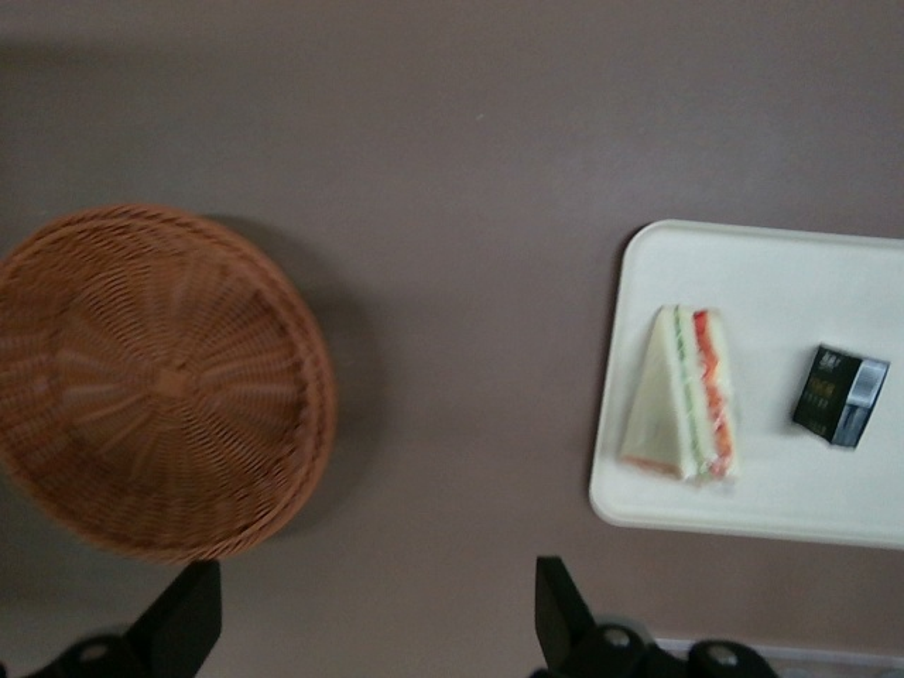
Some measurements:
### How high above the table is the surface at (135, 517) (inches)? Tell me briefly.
It's 1.2 inches up.

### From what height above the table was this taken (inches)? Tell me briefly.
It's 18.1 inches up.

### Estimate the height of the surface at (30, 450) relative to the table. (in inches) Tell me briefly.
It's 1.5 inches up.

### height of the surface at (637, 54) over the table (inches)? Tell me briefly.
It's 0.0 inches up.

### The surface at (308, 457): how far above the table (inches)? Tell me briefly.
It's 2.2 inches up.

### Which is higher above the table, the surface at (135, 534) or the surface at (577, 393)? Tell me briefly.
It's the surface at (135, 534).

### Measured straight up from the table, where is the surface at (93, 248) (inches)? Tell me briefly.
Its height is 1.3 inches.

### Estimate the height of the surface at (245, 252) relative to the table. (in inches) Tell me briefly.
Its height is 2.2 inches.

